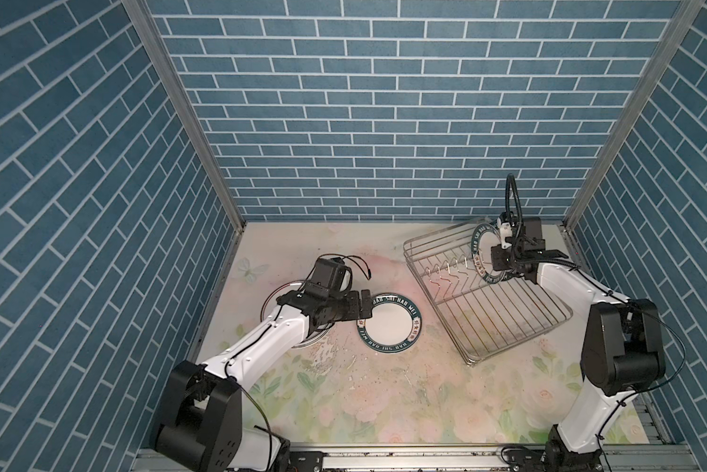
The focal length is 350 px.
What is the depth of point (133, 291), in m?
0.76
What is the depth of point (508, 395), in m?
0.86
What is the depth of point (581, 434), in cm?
61.1
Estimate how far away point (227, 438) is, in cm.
43.7
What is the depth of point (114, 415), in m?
0.70
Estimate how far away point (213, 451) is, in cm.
41.7
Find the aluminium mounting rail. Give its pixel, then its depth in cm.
(633, 469), 76.8 cm
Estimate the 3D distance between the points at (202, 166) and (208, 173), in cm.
3.5
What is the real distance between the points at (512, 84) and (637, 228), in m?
0.51
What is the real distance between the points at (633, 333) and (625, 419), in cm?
42.7
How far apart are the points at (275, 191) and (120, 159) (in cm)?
47.9
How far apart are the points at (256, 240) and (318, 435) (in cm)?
67.8
